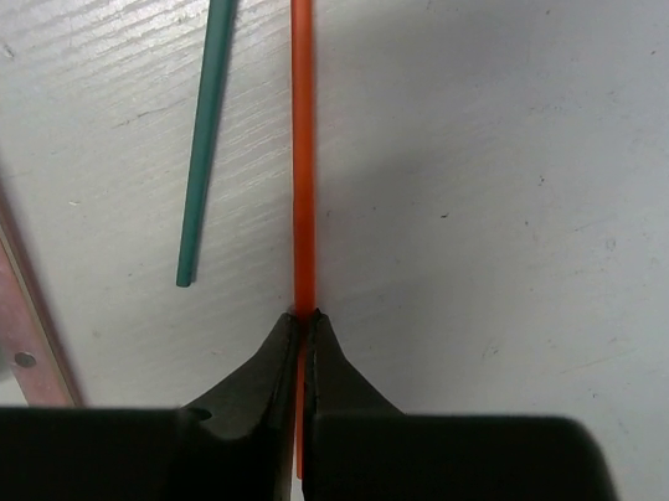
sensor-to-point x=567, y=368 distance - 6 inches
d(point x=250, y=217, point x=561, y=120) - 3 inches
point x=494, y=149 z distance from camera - 5 inches
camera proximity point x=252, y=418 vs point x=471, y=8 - point x=252, y=418
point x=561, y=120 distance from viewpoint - 5 inches
